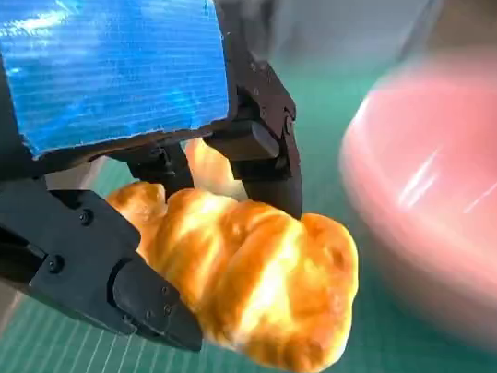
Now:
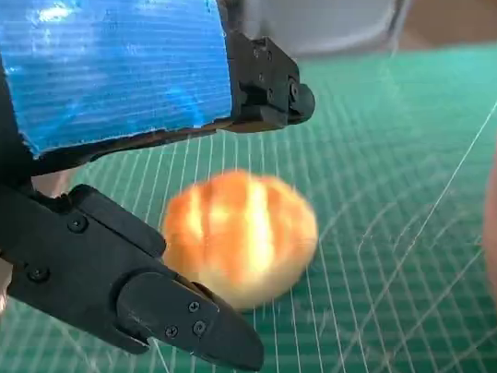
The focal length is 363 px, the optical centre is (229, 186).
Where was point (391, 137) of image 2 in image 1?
[332, 145]
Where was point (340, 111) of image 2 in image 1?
[304, 125]
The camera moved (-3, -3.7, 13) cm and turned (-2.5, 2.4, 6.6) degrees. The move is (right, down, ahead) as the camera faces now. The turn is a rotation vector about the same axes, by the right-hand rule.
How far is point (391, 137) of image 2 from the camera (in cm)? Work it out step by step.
Match in image 1: (332, 145)
Lens distortion: small
Without the rotation = (332, 145) rotated by (2.5, -2.4, -6.6) degrees = (310, 119)
Disparity in x = 310 - 391 = -81 px
Pixels from centre = 310 - 229 = 81 px
Depth = (focal length * move right - pixels from centre * move ahead) / disparity = (363 * (-3) - 81 * 13) / (-81) = (-1089 - 1053) / (-81) = -2142 / (-81) = 26.4 cm
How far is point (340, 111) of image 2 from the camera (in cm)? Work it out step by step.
Match in image 1: (304, 125)
Lens distortion: small
Without the rotation = (304, 125) rotated by (2.5, -2.4, -6.6) degrees = (280, 102)
Disparity in x = 280 - 340 = -60 px
Pixels from centre = 280 - 229 = 51 px
Depth = (focal length * move right - pixels from centre * move ahead) / disparity = (363 * (-3) - 51 * 13) / (-60) = (-1089 - 663) / (-60) = -1752 / (-60) = 29.2 cm
